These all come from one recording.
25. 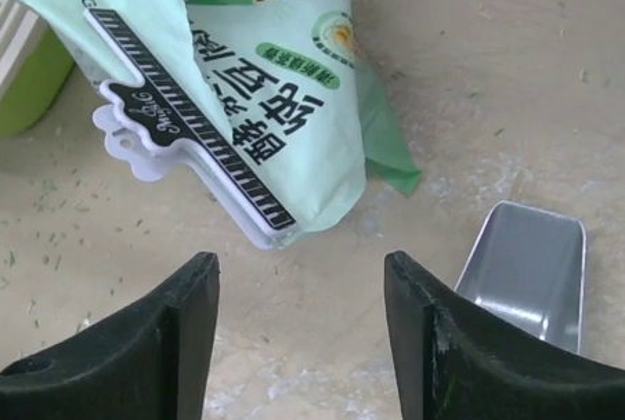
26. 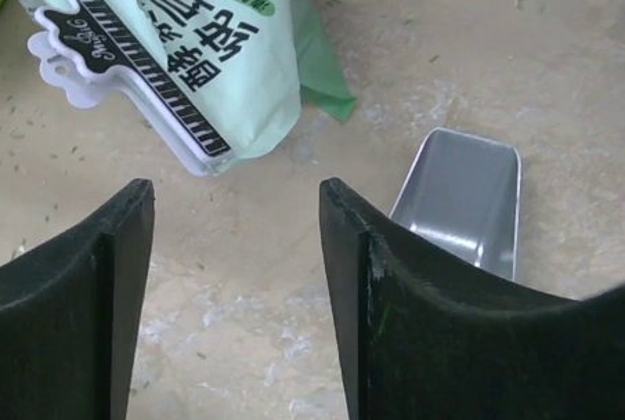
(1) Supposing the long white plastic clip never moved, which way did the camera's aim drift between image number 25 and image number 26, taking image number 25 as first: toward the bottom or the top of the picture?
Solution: the bottom
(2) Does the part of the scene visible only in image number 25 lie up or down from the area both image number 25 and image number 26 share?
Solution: up
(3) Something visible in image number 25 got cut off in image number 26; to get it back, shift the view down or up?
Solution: up
